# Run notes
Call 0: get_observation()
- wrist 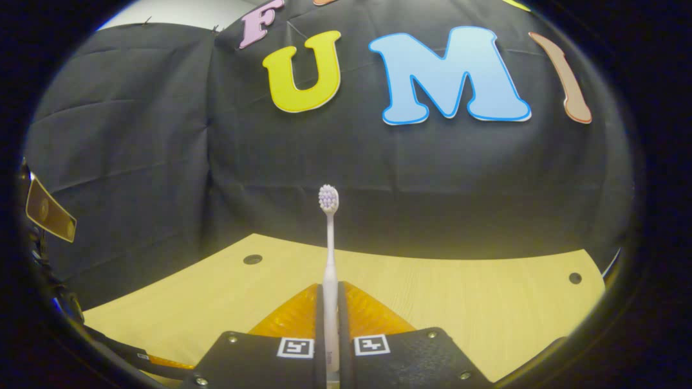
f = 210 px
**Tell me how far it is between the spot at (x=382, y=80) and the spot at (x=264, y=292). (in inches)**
24.1 in

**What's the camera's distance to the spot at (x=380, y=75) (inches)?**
16.5 in

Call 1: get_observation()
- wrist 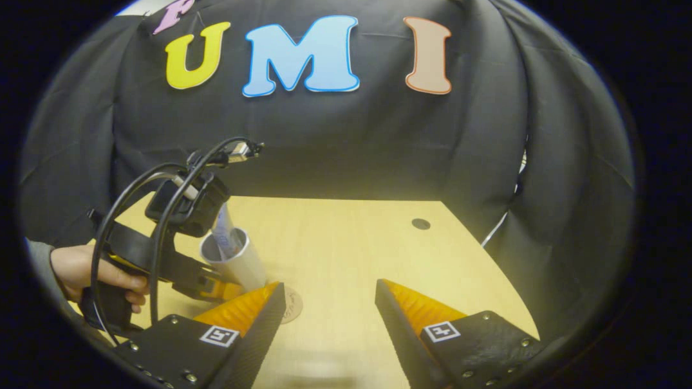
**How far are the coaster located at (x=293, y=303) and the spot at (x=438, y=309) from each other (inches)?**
9.9 in

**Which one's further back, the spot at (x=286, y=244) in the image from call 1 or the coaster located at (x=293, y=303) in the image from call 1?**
The spot at (x=286, y=244) in the image from call 1

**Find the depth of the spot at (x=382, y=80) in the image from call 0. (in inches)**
16.6 in

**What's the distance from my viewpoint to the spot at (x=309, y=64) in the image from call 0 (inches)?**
19.1 in

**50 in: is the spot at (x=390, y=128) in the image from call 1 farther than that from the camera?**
Nope

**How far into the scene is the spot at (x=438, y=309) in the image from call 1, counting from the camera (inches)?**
3.7 in

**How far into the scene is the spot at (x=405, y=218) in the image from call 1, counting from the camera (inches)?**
22.0 in

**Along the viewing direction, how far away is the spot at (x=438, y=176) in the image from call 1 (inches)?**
24.0 in

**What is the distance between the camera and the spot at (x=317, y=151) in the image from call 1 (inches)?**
23.0 in

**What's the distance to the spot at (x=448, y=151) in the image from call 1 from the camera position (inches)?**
22.3 in

